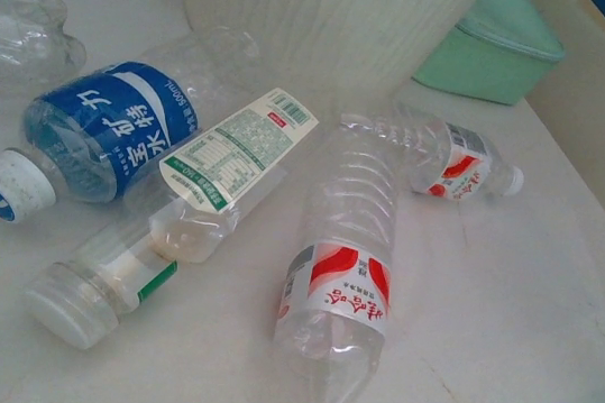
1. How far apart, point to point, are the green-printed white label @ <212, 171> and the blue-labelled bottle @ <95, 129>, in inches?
About 2.4 in
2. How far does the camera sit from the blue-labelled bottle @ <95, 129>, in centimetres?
About 22.3 cm
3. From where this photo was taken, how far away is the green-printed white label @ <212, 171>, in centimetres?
About 24.1 cm
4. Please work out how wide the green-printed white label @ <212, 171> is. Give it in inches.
About 1.7 in
